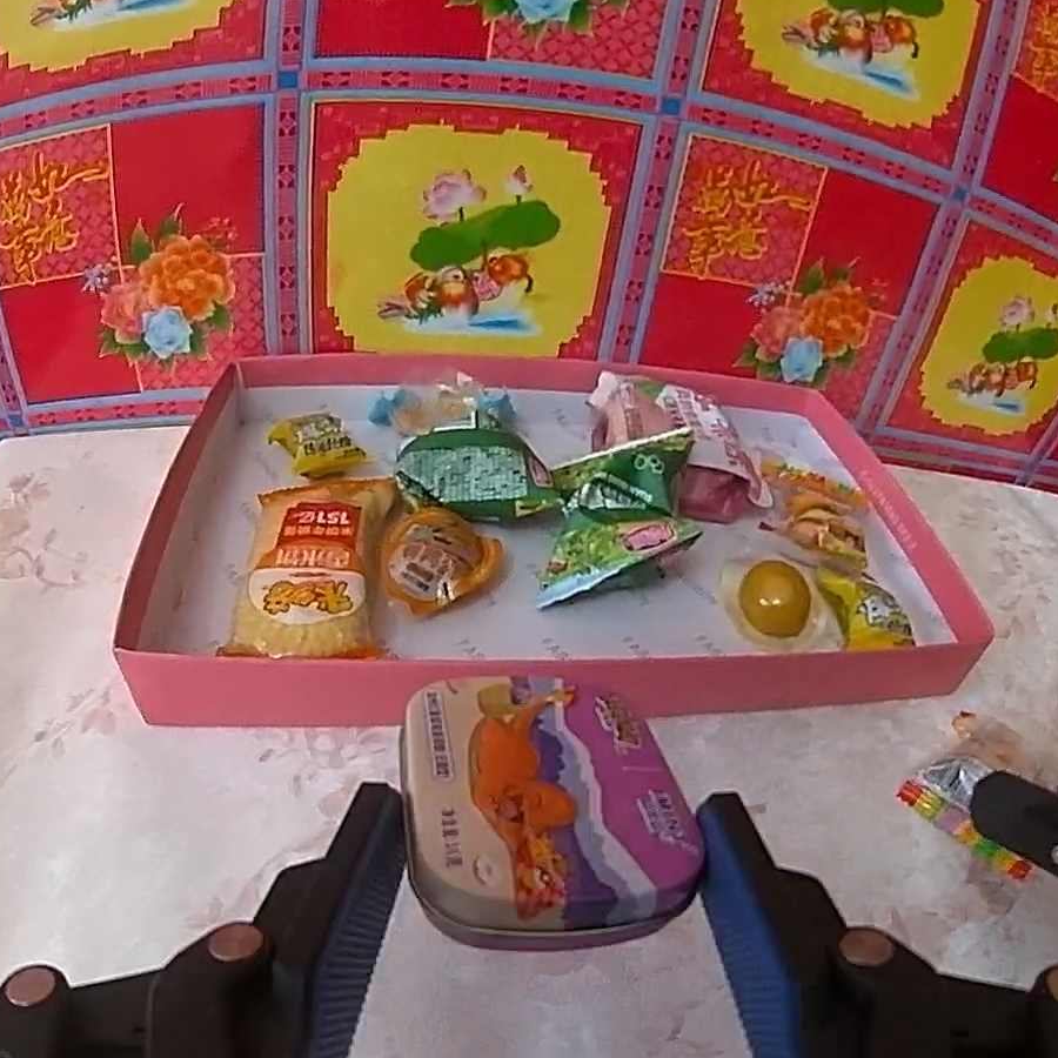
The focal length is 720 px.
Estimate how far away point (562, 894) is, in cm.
10.1
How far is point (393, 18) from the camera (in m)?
0.191
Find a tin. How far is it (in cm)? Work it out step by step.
Location: (546, 805)
Opposite edges: (407, 823), (685, 799)
Span in the image = sqrt((685 - 407)^2 + (823 - 799)^2) = 279 px
True span: about 4.6 cm
Depth = focal length * true span / span in the image = 720 * 4.6 / 279 = 11.9 cm
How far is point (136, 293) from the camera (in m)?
0.249
